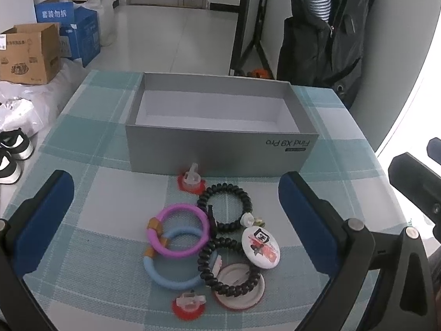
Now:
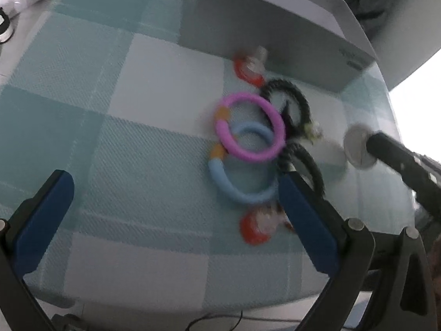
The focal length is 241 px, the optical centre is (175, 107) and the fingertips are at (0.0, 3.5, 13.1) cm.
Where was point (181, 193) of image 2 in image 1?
[125, 280]
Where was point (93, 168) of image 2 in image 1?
[64, 261]
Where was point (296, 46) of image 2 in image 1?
[231, 152]
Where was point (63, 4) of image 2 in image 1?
[49, 146]
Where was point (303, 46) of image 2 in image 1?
[237, 150]
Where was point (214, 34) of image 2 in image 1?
[155, 160]
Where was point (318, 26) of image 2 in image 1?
[238, 133]
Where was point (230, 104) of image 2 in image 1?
[165, 215]
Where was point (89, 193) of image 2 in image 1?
[61, 276]
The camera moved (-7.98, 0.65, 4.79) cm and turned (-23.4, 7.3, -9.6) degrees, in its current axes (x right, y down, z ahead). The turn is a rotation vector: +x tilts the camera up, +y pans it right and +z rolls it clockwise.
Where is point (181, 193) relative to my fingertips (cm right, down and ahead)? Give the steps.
In image 1: (125, 280)
Lens distortion: too large to triangulate
Depth by eye ≈ 13.1 cm
Right of the camera ≈ 0.4 cm
Down from the camera ≈ 4.9 cm
Offset = (right, down, depth) - fingertips = (0.4, 4.9, 13.1) - (0.0, 3.5, 13.1) = (0.4, 1.4, 0.0) cm
Between the fingers? maybe
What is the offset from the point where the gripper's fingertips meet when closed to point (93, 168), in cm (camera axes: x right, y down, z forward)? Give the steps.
In image 1: (64, 261)
Lens distortion: too large to triangulate
Depth by eye ≈ 12.5 cm
Right of the camera ≈ -4.5 cm
Down from the camera ≈ 3.4 cm
Offset = (right, down, depth) - fingertips = (-4.5, 3.4, 12.5) - (0.0, 3.5, 13.1) = (-4.5, -0.1, -0.6) cm
Between the fingers? maybe
